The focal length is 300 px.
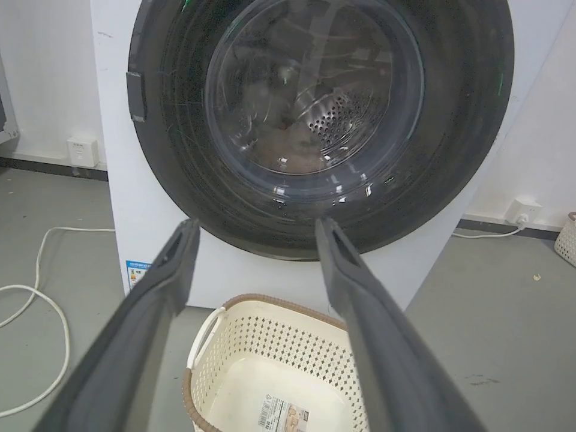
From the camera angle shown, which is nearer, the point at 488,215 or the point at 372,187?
the point at 372,187

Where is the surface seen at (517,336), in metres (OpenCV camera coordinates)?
(0.600, 0.317, 0.802)

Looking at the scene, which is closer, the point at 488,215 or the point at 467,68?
the point at 467,68

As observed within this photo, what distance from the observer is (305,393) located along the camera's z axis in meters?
0.564

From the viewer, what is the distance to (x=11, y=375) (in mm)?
471

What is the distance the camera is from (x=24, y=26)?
778mm

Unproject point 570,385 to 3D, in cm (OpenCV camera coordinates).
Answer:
(65.5, 39.3, 69.7)

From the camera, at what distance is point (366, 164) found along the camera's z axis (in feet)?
1.641

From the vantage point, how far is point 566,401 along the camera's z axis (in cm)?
66.1

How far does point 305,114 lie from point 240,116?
0.344 feet

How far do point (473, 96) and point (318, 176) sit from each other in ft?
0.803

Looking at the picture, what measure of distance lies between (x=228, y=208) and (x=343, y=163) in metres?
0.211

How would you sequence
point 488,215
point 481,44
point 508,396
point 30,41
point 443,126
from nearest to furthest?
1. point 481,44
2. point 443,126
3. point 508,396
4. point 30,41
5. point 488,215

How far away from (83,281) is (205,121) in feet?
1.770

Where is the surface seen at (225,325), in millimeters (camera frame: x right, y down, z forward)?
(-114, 199, 527)

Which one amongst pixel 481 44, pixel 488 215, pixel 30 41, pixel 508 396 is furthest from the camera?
pixel 488 215

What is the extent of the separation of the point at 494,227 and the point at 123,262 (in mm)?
1338

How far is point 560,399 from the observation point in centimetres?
66.2

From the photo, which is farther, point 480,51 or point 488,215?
point 488,215

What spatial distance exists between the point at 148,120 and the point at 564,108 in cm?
129.8

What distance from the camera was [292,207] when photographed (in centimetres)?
49.4

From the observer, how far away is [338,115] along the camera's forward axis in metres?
0.473

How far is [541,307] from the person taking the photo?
91.7cm
